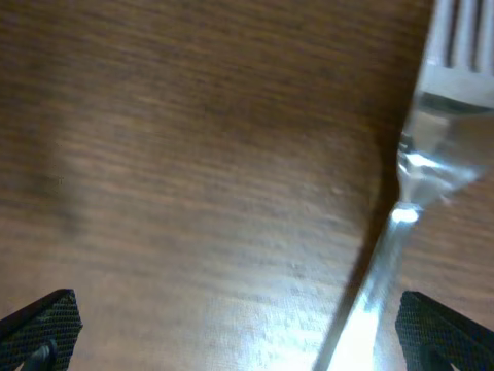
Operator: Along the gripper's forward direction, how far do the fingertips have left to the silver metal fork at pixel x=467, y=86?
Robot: Approx. 0.016 m.
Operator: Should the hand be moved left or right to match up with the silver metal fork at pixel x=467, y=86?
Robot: From what I can see, right.
